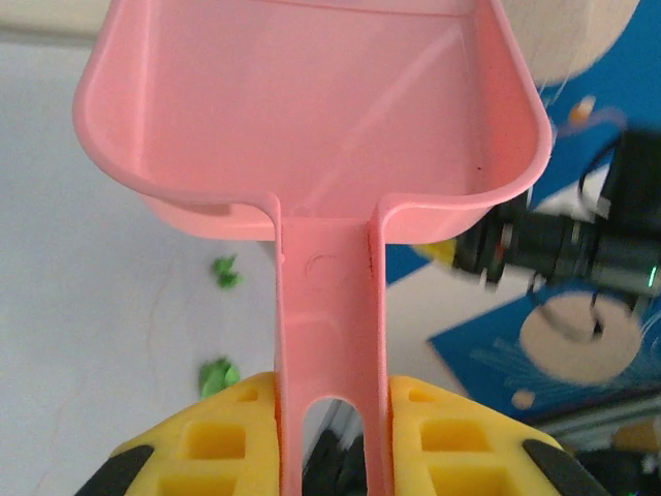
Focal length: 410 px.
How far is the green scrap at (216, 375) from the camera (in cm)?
50.0
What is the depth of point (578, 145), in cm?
57.1
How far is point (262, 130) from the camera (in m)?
0.143
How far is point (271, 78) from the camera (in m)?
0.148
